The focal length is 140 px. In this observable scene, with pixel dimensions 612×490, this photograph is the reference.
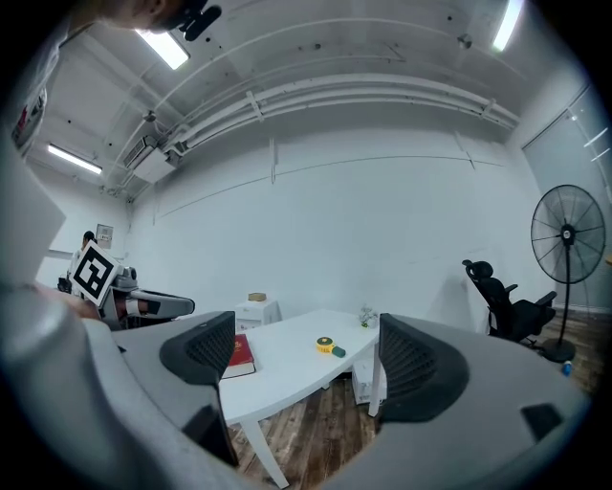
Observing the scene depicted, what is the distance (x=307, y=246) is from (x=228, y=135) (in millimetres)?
2334

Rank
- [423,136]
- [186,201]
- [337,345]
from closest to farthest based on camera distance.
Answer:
[337,345], [423,136], [186,201]

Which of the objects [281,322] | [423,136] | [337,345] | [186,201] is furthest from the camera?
[186,201]

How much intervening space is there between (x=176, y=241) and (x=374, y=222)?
2713 millimetres

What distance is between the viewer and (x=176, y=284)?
1.703 meters

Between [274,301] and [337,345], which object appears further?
[274,301]

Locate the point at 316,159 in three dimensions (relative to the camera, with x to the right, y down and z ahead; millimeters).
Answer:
(106, -943, 1495)

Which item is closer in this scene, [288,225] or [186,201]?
[288,225]

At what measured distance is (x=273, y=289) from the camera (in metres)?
1.377

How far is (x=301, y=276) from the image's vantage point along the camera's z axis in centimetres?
133.8

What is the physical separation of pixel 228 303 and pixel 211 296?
272 millimetres

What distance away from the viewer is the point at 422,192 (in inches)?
47.28

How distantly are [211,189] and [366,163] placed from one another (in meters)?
2.027

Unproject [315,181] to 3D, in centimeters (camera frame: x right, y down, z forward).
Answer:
(8.9, -65.1, 145.3)

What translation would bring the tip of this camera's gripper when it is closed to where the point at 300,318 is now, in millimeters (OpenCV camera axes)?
(-37, 512, 916)

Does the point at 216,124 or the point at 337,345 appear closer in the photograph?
the point at 337,345

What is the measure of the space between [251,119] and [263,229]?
1322mm

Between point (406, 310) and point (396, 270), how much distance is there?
0.388 meters

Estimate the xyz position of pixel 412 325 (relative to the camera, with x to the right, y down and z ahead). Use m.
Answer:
(0.054, 0.042, 0.058)

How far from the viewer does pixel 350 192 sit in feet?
4.447

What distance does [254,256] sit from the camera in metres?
1.472

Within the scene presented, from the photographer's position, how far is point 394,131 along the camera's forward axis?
4.501 ft

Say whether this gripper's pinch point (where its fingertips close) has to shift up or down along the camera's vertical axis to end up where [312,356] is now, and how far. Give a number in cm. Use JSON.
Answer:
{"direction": "down", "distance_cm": 42.3}

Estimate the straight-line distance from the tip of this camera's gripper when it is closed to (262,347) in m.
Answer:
0.693

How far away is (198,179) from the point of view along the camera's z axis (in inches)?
74.72

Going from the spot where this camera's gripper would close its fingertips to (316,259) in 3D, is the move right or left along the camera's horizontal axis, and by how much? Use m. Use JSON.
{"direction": "right", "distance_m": 0.103}

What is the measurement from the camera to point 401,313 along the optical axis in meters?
1.098
